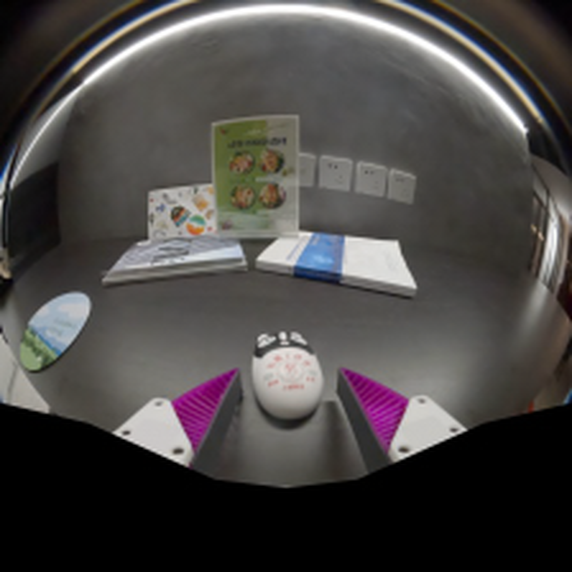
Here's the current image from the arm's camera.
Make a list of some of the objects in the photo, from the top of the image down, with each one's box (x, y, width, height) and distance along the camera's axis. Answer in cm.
1. green menu sign: [212, 115, 87, 122]; 46.1 cm
2. white wall socket: [299, 153, 18, 33]; 52.9 cm
3. white wall socket: [319, 156, 33, 36]; 53.5 cm
4. white wall socket: [355, 163, 33, 34]; 53.9 cm
5. white wall socket: [388, 169, 28, 35]; 53.8 cm
6. white patterned card: [148, 184, 69, 56]; 55.4 cm
7. white book with blue band: [255, 232, 161, 64]; 42.2 cm
8. gray magazine: [102, 235, 146, 51]; 43.0 cm
9. white computer mouse: [253, 332, 71, 87]; 15.9 cm

